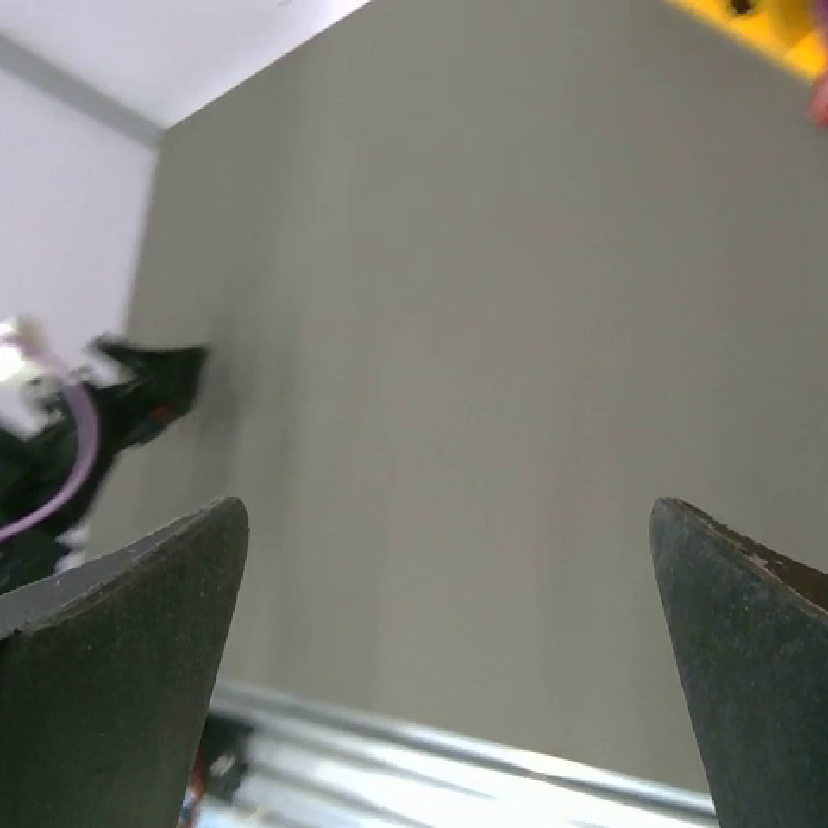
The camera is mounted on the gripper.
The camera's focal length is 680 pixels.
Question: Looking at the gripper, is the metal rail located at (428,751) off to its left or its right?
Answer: Left

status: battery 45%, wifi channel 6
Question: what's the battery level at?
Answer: the battery is at 45%.

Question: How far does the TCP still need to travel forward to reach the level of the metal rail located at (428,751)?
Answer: 43 mm

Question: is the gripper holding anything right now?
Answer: no, the gripper's jaws are open with nothing between them.

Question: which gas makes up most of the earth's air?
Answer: nitrogen

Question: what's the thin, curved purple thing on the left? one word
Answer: cable

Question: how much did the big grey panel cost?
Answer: can't tell from the photo

